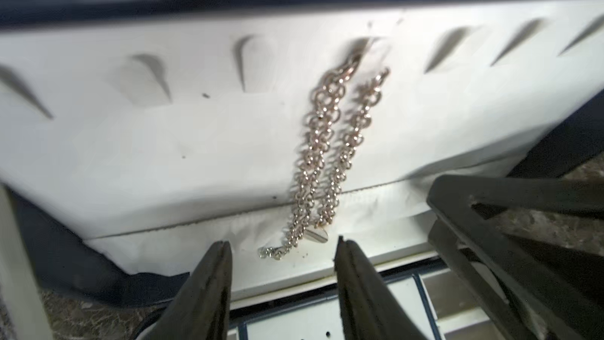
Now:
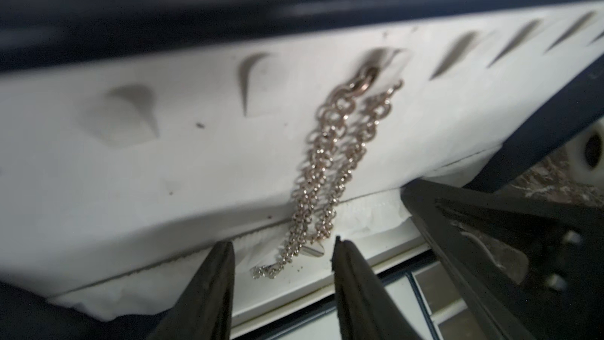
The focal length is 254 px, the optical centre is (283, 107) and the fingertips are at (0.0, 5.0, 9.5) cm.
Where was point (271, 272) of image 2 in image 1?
[277, 254]
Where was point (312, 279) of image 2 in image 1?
[316, 268]
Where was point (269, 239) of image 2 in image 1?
[273, 219]
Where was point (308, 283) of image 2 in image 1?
[312, 270]
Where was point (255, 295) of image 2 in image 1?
[262, 273]
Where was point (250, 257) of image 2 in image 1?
[257, 236]
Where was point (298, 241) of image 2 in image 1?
[302, 223]
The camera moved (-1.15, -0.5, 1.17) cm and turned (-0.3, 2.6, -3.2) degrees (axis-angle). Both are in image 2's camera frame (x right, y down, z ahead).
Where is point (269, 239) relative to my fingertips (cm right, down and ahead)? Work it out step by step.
In image 1: (273, 219)
Lens distortion: small
With the camera's turn undone = (273, 219) rotated by (0.3, -2.6, 3.2) degrees = (255, 217)
Shift in y = 217 - 239 = -22 px
Pixels from centre = 217 - 107 = 110 px
Depth = (focal length * move down - pixels from centre * move ahead) / shift = (254 * (-0.5) - 110 * 1.17) / (-22) = (-127 - 128.7) / (-22) = -255.7 / (-22) = 11.6 cm
Right of the camera ~ -0.7 cm
Down from the camera ~ 5.6 cm
Offset = (right, down, depth) - fingertips = (-0.7, 5.6, 11.6) - (0.0, 5.0, 9.5) = (-0.7, 0.6, 2.1) cm
If I closed now, would that point be between the fingertips? no
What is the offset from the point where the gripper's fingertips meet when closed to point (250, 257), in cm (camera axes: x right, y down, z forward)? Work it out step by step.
In image 1: (257, 236)
Lens distortion: small
With the camera's turn undone = (257, 236) rotated by (0.3, -2.6, 3.2) degrees = (238, 233)
Shift in y = 233 - 257 = -24 px
Pixels from centre = 233 - 107 = 126 px
Depth = (focal length * move down - pixels from centre * move ahead) / shift = (254 * (-0.5) - 126 * 1.17) / (-24) = (-127 - 147.42) / (-24) = -274.42 / (-24) = 11.4 cm
Right of the camera ~ -1.5 cm
Down from the camera ~ 6.3 cm
Offset = (right, down, depth) - fingertips = (-1.5, 6.3, 11.4) - (0.0, 5.0, 9.5) = (-1.5, 1.3, 1.9) cm
If I closed now, would that point be between the fingertips? no
